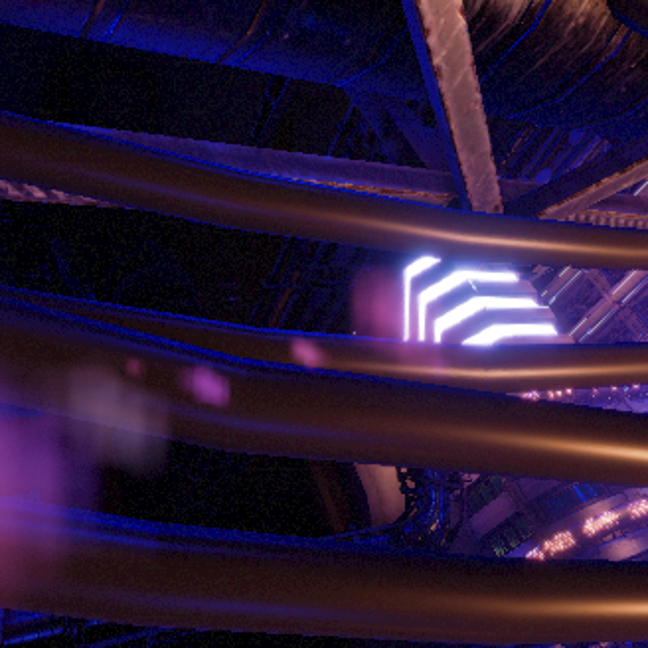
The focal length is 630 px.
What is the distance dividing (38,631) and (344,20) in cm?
2409

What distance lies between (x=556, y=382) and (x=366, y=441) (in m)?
1.05

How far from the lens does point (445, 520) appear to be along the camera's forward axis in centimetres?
3244

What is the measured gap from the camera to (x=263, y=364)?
85cm

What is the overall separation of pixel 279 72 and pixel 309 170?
40cm

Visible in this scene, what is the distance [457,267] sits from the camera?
9.44ft

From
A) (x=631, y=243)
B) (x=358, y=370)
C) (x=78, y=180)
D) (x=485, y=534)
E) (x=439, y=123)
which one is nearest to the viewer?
(x=78, y=180)

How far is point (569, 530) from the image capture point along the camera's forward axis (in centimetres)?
3437

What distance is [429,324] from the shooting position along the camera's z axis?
4494 cm

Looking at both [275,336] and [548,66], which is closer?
[275,336]

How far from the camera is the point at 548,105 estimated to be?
3.09m

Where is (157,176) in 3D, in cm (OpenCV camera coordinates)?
(-35, -30, 132)

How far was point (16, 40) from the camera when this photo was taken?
58.1 metres

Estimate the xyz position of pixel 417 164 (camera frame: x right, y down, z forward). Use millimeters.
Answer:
(426, -736, 3097)

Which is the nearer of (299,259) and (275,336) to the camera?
(275,336)

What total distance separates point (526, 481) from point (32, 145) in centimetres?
3887

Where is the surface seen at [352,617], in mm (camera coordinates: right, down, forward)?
(36, 399, 836)

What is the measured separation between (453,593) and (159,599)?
421 millimetres

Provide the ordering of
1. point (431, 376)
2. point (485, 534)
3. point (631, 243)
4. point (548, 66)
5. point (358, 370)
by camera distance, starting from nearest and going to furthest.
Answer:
point (358, 370) < point (431, 376) < point (631, 243) < point (548, 66) < point (485, 534)

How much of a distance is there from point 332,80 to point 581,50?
1.00m

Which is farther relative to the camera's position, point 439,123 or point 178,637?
point 178,637

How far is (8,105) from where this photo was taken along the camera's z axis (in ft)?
204

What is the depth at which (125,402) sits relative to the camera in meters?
0.75
